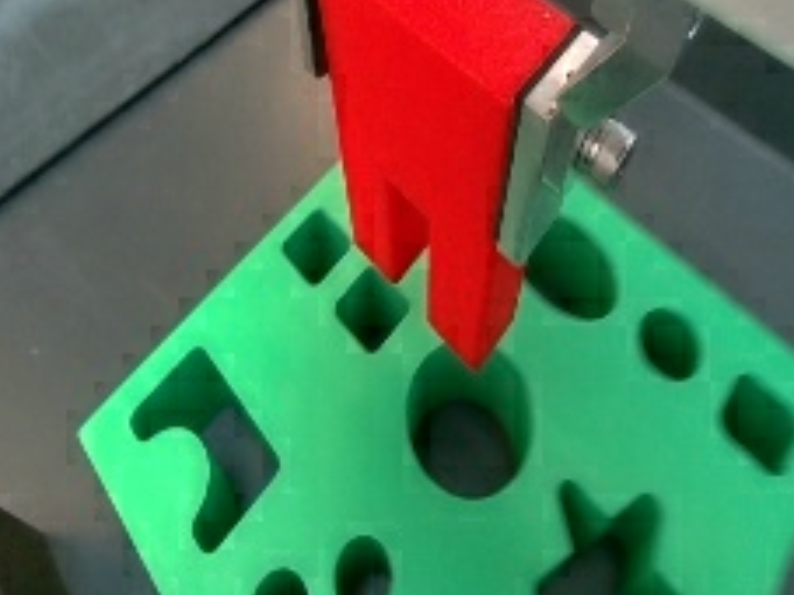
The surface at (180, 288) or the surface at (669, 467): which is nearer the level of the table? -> the surface at (180, 288)
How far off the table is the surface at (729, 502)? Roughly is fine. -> about 5 cm
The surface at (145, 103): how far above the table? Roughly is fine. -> about 0 cm
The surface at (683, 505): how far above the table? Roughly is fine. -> about 5 cm
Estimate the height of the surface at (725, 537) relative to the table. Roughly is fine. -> about 5 cm
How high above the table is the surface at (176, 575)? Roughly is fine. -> about 5 cm
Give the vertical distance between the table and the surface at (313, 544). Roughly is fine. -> about 5 cm
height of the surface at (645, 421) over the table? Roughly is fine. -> about 5 cm
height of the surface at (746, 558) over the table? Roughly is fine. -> about 5 cm
